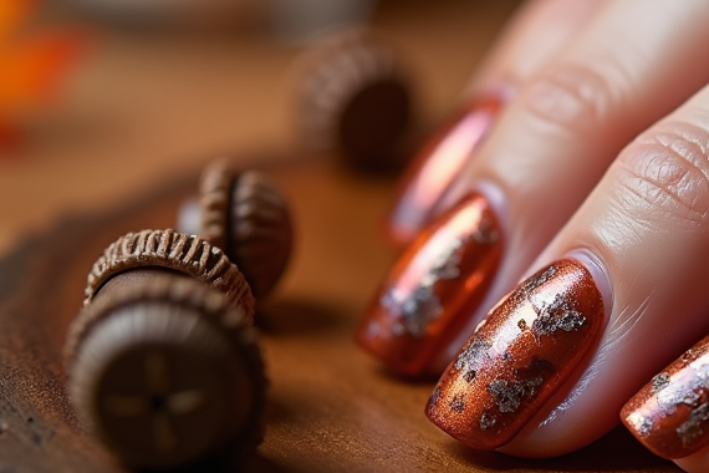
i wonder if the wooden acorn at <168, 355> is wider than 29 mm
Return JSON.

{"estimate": false}

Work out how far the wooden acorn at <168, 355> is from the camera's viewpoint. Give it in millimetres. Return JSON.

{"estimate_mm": 188}

